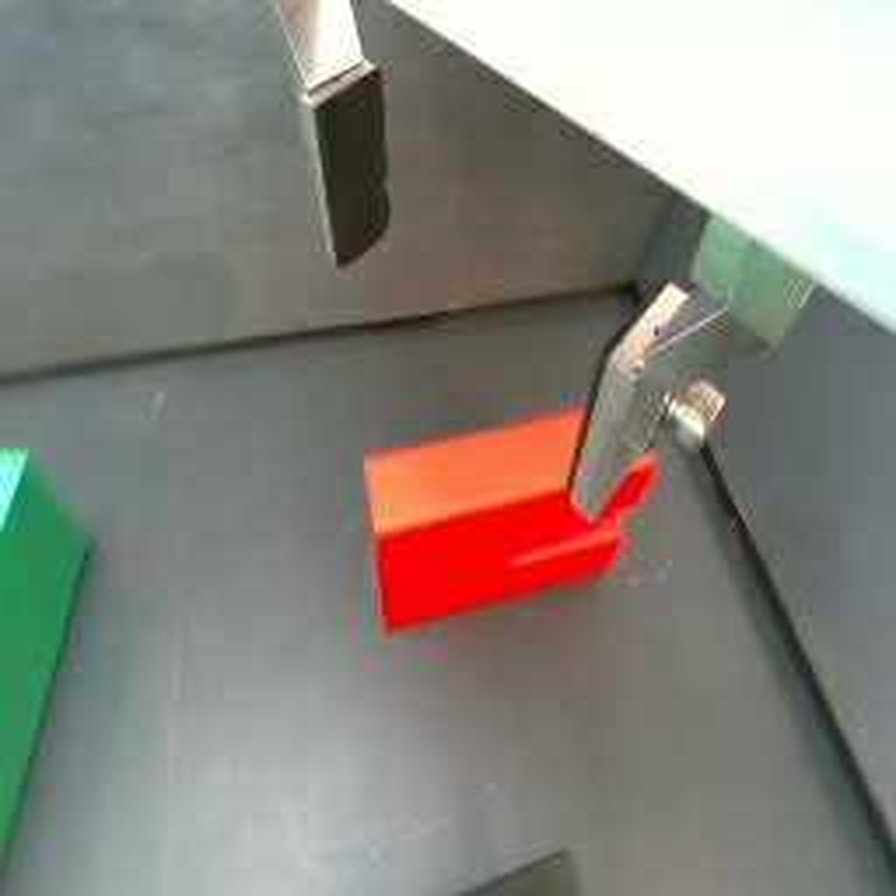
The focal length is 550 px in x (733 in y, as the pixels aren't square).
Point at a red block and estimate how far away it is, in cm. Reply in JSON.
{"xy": [470, 519], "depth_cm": 18.5}
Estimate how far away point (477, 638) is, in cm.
22.7
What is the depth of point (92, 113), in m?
0.258
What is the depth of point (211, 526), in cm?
24.6
